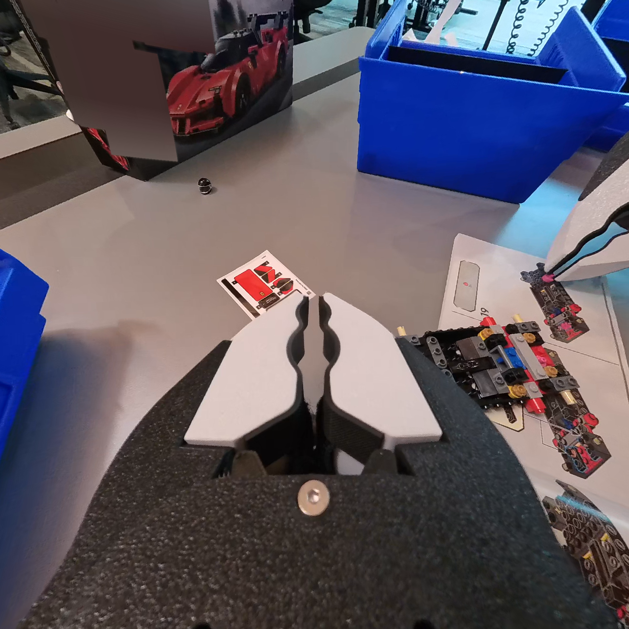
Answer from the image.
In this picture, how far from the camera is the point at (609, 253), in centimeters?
19.1
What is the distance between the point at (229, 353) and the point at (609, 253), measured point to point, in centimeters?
26.9
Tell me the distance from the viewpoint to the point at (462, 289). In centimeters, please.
22.2
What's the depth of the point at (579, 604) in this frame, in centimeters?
4.0
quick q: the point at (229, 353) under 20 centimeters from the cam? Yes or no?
yes
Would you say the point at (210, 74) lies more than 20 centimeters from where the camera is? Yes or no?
yes
